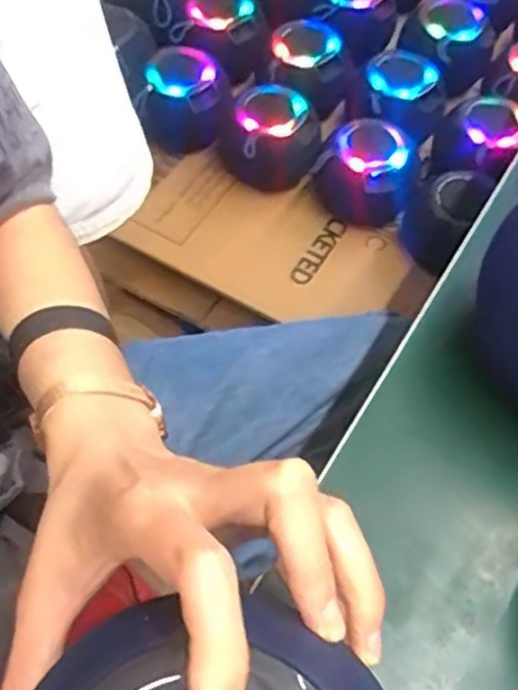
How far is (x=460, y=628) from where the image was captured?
0.967ft

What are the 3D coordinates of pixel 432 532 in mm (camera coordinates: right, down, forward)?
(80, 87, 316)

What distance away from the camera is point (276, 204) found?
919 mm

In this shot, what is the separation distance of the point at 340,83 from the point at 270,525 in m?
0.85

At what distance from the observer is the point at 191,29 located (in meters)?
0.98

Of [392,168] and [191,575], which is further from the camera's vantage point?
[392,168]

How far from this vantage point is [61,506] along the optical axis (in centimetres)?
27.9

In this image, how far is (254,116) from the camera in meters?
0.89

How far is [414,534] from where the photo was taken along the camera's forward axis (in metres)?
0.32

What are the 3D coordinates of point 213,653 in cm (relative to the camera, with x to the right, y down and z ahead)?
(-1.3, 8.5, 18.7)

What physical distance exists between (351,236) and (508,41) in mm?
461

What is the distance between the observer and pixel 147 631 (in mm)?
210

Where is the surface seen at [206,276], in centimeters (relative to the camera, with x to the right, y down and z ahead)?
(-6.7, -8.6, 89.6)

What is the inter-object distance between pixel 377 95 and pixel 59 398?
71.7 cm

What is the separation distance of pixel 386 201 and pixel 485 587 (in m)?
0.64

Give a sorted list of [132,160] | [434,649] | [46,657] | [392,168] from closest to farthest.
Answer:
[46,657]
[434,649]
[132,160]
[392,168]

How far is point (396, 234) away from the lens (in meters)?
0.90

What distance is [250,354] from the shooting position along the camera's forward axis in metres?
0.60

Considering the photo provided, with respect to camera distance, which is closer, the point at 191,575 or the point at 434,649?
the point at 191,575

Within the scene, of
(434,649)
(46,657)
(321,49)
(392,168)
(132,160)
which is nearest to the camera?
(46,657)

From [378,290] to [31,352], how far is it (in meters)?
0.59

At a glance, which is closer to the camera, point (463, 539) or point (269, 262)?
point (463, 539)

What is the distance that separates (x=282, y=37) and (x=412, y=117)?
0.670ft
